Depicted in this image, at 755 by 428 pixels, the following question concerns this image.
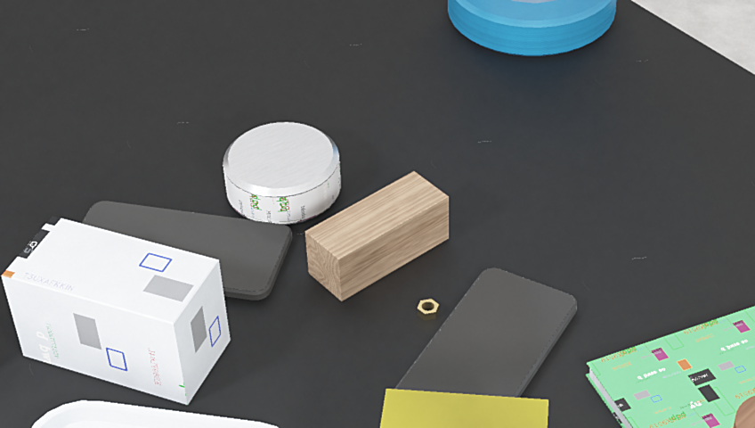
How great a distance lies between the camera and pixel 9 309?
1.012 m

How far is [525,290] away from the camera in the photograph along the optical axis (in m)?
0.998

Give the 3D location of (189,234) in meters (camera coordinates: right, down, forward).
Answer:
(-0.135, 0.015, 1.052)

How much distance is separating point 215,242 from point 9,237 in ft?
0.508

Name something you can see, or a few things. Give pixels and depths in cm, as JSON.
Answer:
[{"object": "phone", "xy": [492, 338], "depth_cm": 96.5}, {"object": "box", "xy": [118, 308], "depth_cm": 90.4}]

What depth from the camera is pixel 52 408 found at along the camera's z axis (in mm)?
943

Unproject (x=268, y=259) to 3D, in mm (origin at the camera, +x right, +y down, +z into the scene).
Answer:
(-76, 32, 1029)

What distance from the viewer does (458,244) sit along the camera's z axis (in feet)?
3.434

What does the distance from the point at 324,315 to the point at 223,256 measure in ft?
0.293

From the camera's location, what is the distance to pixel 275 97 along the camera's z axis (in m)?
1.186

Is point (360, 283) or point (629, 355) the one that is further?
point (360, 283)

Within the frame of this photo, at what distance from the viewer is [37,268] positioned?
3.059 ft

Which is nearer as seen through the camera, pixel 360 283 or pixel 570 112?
pixel 360 283

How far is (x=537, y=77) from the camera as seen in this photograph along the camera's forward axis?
119.5 centimetres

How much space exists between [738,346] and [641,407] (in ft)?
0.280

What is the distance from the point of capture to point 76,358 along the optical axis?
956 millimetres

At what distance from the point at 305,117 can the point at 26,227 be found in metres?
0.236

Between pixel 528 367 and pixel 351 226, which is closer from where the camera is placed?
pixel 528 367
